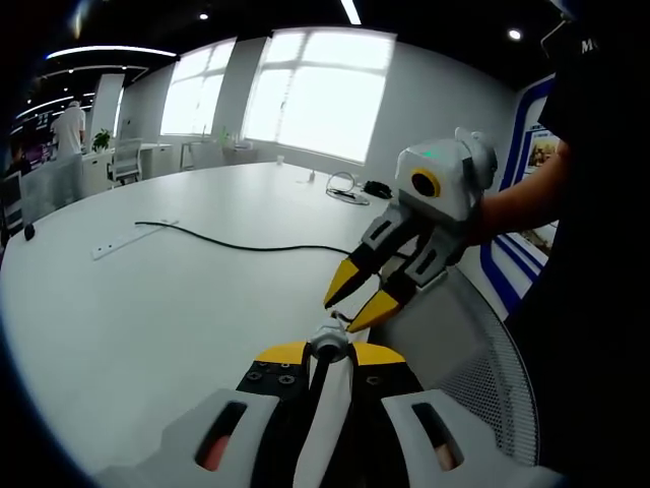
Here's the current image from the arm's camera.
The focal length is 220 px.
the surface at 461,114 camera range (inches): 65
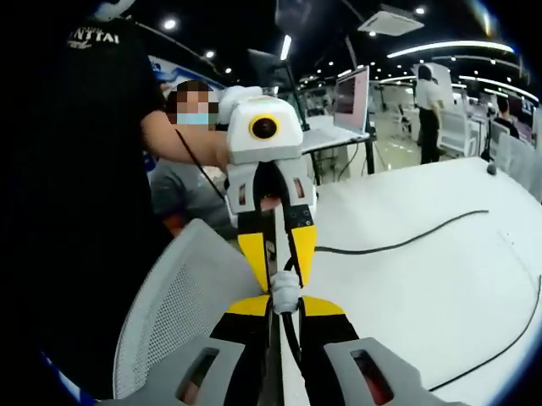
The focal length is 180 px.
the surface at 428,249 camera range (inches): 10
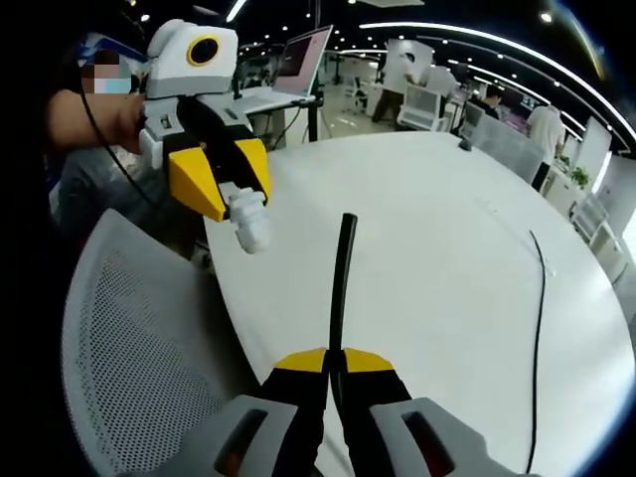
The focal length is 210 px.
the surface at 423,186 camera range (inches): 18
